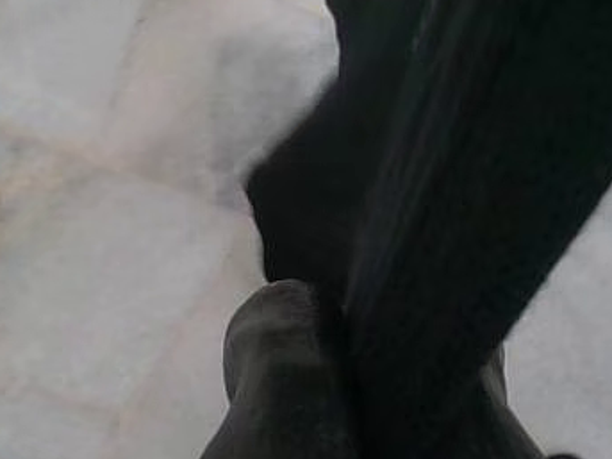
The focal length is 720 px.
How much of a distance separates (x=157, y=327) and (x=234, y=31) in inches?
13.11

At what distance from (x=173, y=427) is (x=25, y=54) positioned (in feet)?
1.336

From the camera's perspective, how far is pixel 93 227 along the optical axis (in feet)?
2.272

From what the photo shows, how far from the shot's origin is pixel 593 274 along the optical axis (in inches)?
29.98

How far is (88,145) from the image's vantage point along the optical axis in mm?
719

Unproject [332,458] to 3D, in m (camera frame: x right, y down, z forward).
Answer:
(0.002, 0.019, 0.057)

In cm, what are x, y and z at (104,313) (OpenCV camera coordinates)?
(-19.0, 7.9, 66.7)

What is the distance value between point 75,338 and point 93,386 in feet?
0.158

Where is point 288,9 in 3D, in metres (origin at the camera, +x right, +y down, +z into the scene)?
(-0.020, -0.240, 0.811)

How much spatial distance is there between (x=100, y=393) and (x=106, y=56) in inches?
13.68

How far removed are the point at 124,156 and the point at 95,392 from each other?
234 mm

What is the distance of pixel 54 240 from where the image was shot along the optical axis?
68.2 centimetres

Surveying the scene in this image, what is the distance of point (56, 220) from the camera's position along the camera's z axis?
689mm

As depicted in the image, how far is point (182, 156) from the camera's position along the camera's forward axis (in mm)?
731

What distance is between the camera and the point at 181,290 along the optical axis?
686mm

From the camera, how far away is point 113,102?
73.9 cm

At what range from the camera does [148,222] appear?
70.2cm

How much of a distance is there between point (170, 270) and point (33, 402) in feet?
0.571
